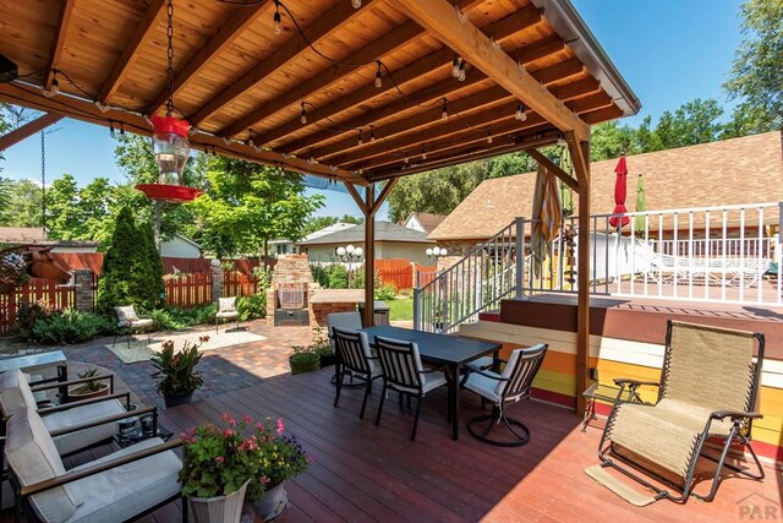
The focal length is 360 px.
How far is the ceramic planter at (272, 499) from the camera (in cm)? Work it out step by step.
Endpoints: (254, 510), (287, 493)
Real size ≈ 23.2 cm
Apparent size = √((287 − 254)² + (510 − 493)²) = 37 px
Distance from the camera = focal length × real size / apparent size = 360 × 23.2 / 37 = 225.7 cm
